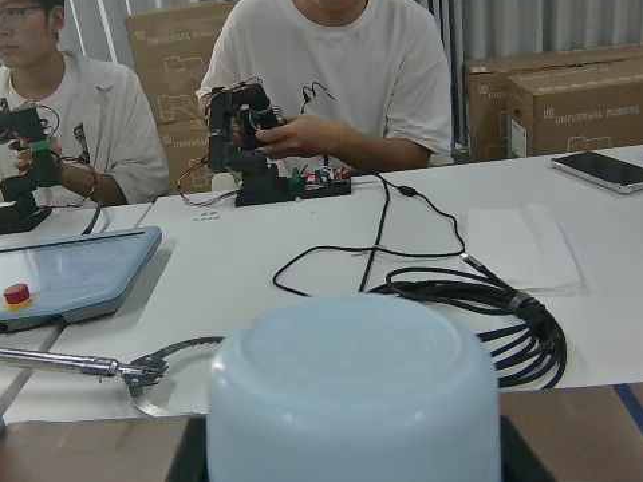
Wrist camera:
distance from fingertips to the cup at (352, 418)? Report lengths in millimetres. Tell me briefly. From the fingertips, the distance to the cup at (352, 418) comes to 61 mm.
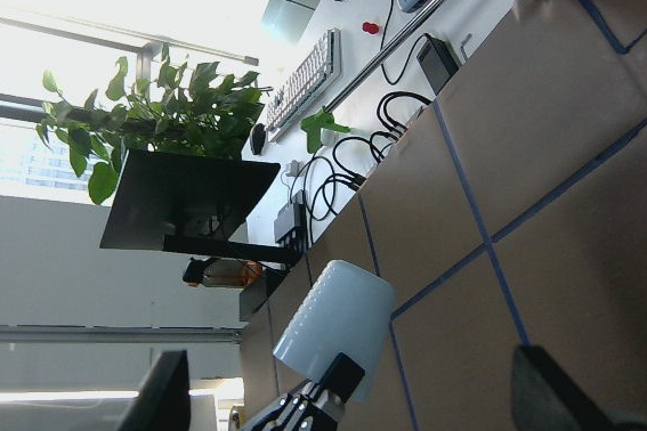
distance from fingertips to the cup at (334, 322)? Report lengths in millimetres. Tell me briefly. From the fingertips, the distance to the cup at (334, 322) comes to 277 mm.
